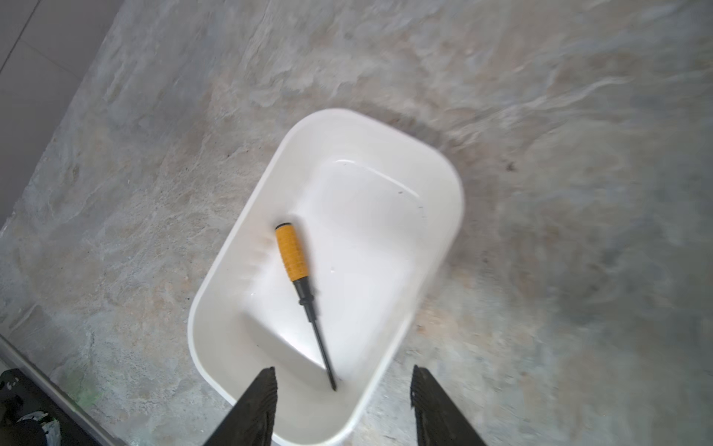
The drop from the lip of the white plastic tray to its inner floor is 2.2 inches.
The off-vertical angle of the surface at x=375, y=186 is 88 deg.
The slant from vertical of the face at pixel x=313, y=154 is 12 deg.
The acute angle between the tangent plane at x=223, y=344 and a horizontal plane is 73 deg.
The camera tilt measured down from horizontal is 75 deg.
